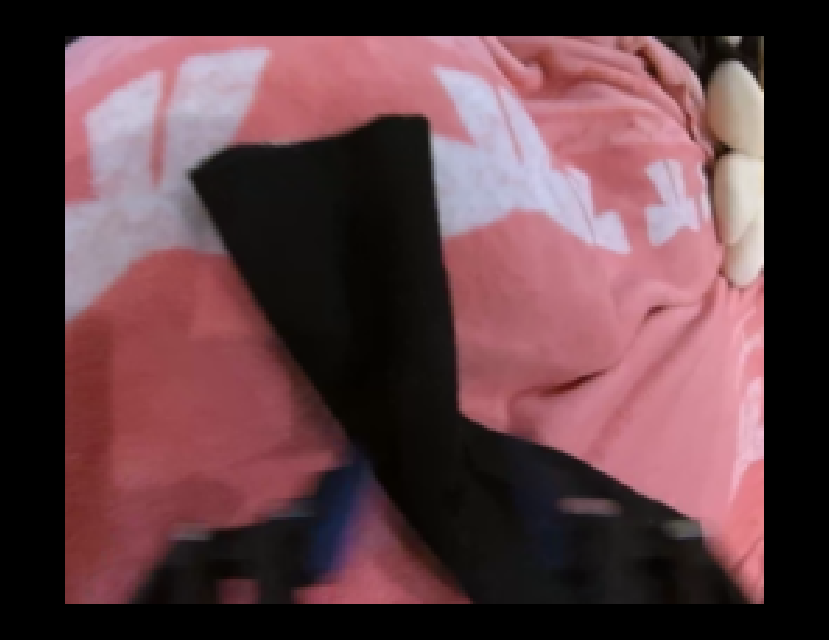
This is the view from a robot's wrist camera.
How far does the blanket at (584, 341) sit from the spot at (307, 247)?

14.5 centimetres

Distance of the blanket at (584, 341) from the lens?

17.3 centimetres

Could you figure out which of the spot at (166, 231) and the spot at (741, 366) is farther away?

the spot at (741, 366)

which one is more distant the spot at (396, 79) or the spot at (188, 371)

the spot at (396, 79)

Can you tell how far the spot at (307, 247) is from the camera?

11.6 centimetres

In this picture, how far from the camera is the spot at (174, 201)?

10.2 centimetres

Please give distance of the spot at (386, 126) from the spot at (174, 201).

8.3 centimetres

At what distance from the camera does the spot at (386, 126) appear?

11.7 centimetres

